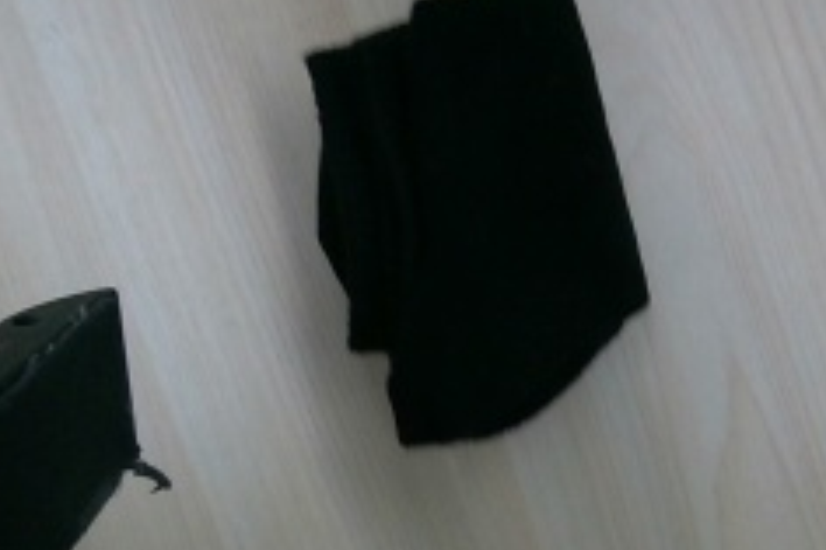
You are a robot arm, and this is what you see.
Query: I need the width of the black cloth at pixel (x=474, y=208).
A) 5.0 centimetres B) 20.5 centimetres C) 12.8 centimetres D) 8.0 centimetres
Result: D
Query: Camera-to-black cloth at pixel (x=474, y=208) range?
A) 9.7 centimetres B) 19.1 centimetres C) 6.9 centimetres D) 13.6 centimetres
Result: B
